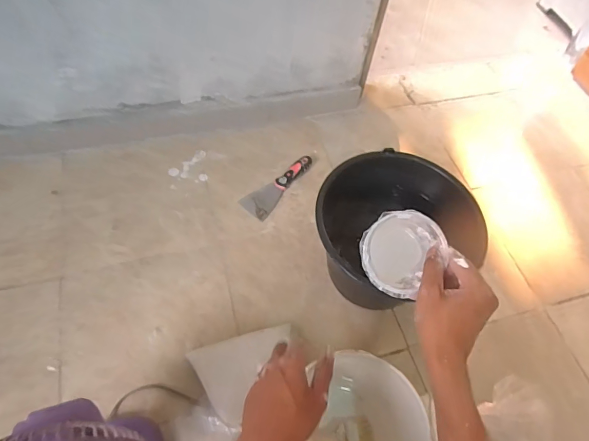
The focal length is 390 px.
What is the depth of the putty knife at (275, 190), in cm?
87.8
